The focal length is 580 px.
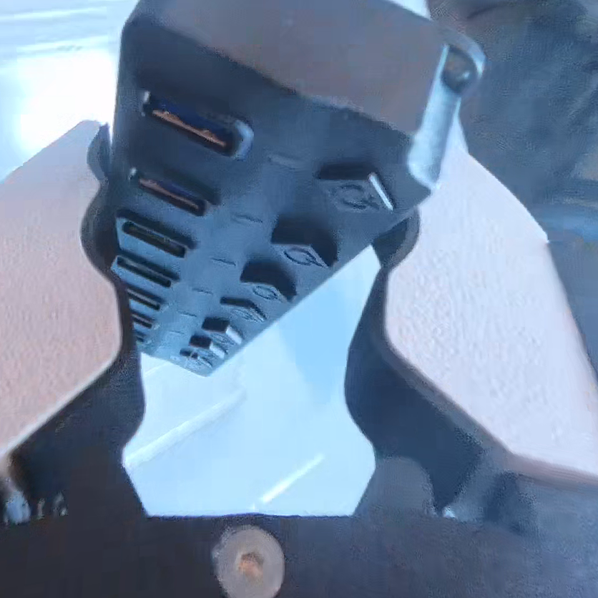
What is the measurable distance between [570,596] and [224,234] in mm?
67

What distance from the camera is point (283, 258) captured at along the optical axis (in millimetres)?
103

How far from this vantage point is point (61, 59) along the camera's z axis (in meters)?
0.191

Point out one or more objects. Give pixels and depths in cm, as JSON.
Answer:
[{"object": "black USB hub", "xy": [255, 144], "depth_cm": 7.8}]

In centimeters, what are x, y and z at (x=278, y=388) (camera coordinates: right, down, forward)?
(-1.3, 4.2, 32.8)

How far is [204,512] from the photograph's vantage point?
30.9cm

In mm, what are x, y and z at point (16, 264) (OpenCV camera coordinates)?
(-42, -6, 84)

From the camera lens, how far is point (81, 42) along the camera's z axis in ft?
0.634

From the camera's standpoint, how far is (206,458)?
0.304 meters

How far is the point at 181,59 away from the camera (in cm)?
6.7

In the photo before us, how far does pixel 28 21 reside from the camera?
14.4 cm

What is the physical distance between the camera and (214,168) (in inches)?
3.35
